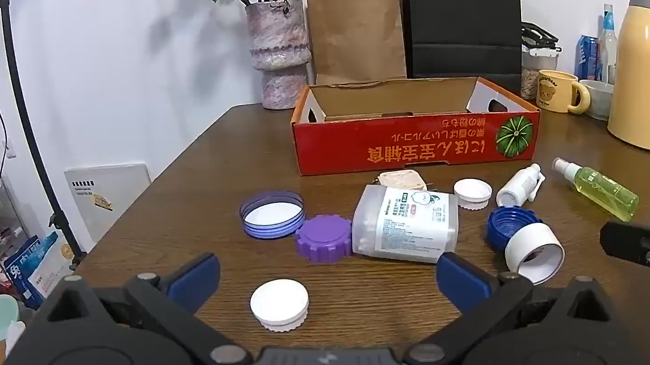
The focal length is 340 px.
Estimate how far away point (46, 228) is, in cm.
113.7
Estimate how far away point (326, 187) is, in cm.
40.1
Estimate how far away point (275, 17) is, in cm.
63.3
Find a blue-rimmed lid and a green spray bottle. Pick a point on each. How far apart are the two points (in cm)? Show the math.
Blue-rimmed lid: pixel (264, 208), depth ≈ 36.0 cm
Green spray bottle: pixel (601, 189), depth ≈ 28.8 cm
Offset across the image ≈ 37.1 cm
Depth offset = 36.0 - 28.8 = 7.2 cm
Distance = sqrt(offset across the image^2 + depth offset^2) = sqrt(37.1^2 + 7.2^2) = 37.8 cm
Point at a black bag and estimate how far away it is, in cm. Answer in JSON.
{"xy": [462, 4], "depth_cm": 60.5}
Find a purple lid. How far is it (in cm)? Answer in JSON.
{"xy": [325, 236], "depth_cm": 28.4}
